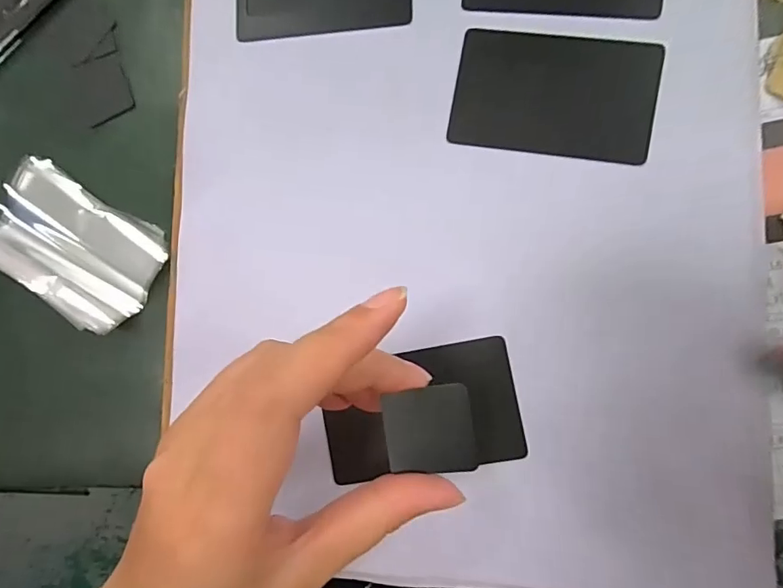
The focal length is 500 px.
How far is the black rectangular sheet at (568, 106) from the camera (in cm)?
22.4
